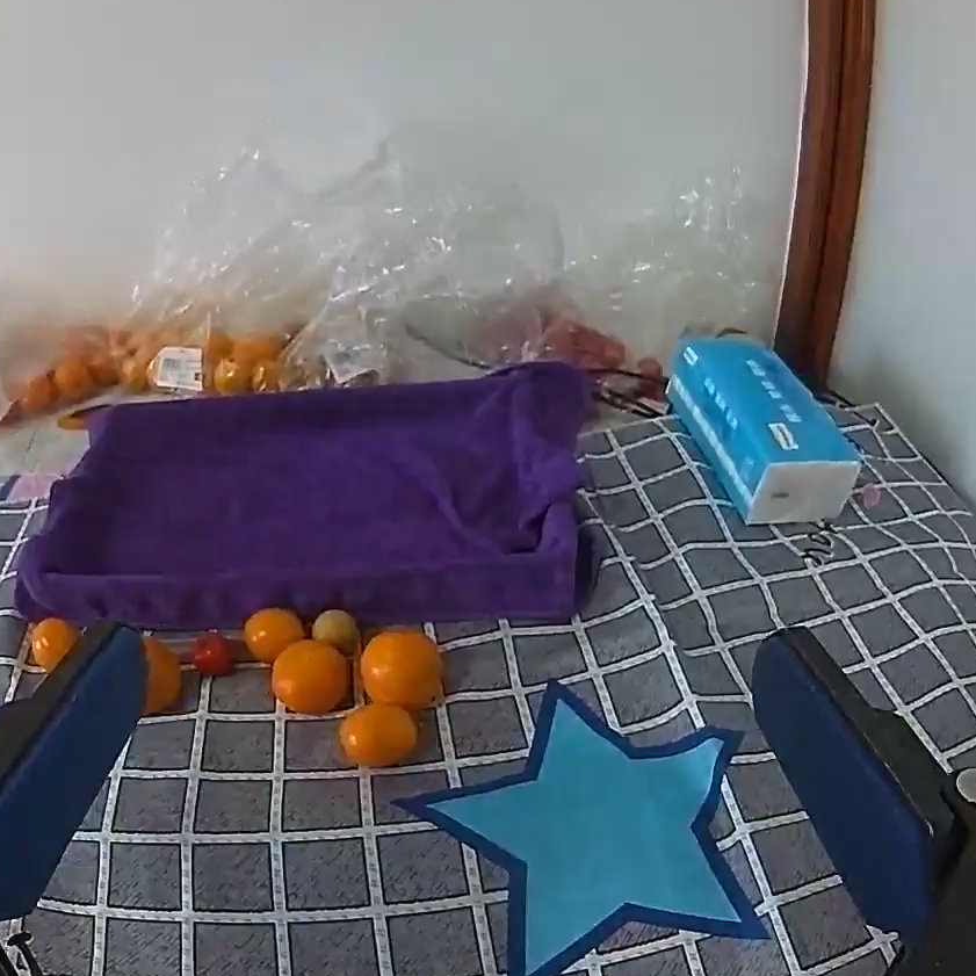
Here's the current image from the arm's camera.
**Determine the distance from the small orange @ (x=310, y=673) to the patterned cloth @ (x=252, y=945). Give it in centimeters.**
14.2

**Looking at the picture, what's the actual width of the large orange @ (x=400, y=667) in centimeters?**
4.0

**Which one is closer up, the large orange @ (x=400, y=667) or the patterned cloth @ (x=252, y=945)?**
patterned cloth

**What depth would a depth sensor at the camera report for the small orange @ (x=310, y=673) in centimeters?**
34.0

